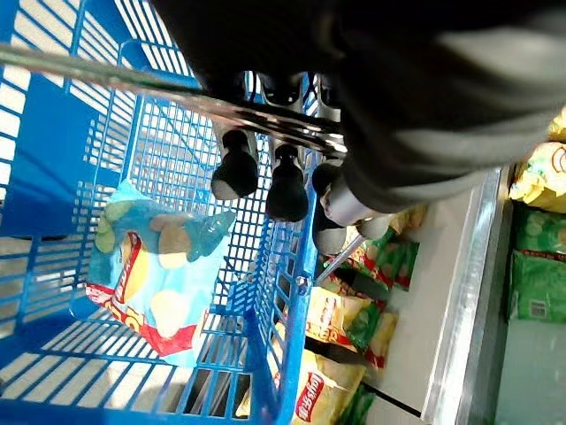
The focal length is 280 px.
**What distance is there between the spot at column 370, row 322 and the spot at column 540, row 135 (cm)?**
Roughly 77.1 centimeters.

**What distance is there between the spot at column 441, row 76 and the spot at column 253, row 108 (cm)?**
Roughly 6.1 centimeters.

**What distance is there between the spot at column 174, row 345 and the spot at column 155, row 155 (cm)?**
Roughly 26.7 centimeters.

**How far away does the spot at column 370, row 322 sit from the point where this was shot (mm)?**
Roughly 756 millimeters.

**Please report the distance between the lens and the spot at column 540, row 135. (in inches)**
Roughly 2.2 inches.

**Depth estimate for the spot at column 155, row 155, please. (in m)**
Roughly 0.396 meters.

